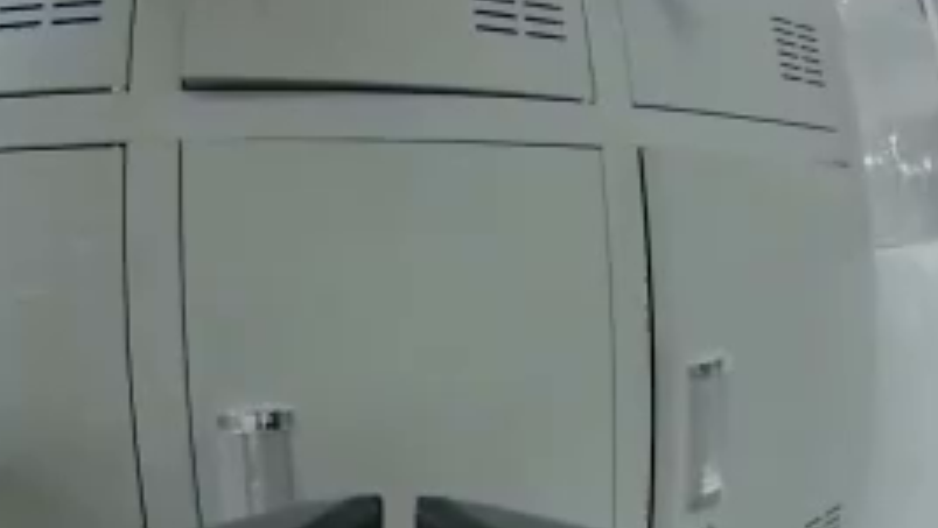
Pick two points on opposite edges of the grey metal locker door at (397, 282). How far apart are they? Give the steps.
True size ≈ 19.7 cm
Edges: (397, 145), (397, 484)
Size in pixels = 484 - 145 = 339 px
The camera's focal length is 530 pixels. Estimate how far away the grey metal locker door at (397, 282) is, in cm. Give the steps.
Distance from the camera = focal length × true size / size in pixels = 530 × 19.7 / 339 = 30.8 cm
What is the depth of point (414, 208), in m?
0.302
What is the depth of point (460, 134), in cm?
31.3
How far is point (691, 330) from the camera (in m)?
0.341
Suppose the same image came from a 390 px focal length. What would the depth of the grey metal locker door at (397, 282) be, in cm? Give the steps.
Distance from the camera = focal length × true size / size in pixels = 390 × 19.7 / 339 = 22.7 cm
